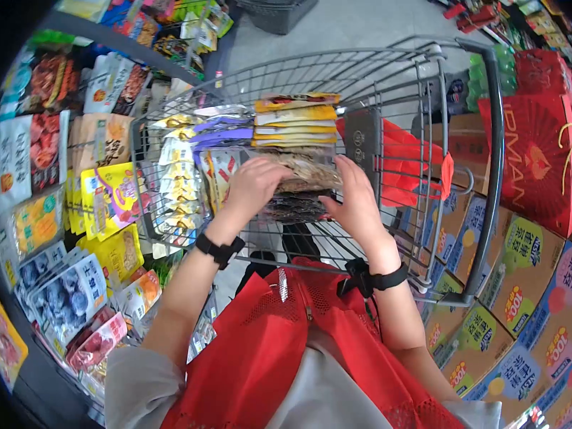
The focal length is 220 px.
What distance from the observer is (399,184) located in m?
0.47

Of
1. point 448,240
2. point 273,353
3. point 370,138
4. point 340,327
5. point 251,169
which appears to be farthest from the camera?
point 448,240

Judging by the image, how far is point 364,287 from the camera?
32.8cm

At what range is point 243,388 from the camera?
0.16m

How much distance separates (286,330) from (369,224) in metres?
0.20

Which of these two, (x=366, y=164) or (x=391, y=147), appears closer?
(x=391, y=147)

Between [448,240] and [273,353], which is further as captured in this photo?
[448,240]

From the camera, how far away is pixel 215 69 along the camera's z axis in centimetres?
92.0

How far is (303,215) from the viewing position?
67.9 centimetres

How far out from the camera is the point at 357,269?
1.114 feet

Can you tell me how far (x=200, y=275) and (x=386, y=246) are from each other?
0.939 ft

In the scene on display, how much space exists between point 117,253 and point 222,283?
0.96 metres

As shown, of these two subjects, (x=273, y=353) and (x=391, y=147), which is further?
(x=391, y=147)

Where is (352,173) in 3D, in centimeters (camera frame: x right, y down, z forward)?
(10.4, -6.6, 33.3)

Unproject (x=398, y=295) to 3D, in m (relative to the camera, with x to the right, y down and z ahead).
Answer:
(0.168, 0.120, 0.283)

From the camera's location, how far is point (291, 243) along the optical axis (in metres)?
1.27

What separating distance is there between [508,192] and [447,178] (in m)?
0.53

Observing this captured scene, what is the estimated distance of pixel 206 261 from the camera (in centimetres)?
32.5

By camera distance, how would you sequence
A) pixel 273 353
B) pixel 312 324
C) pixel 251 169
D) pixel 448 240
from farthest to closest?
pixel 448 240 > pixel 251 169 > pixel 312 324 > pixel 273 353

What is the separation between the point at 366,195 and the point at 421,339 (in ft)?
0.83

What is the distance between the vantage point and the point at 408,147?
394 mm

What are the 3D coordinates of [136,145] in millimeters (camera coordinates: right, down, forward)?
(-419, -197, 488)

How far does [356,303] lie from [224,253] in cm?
30.4
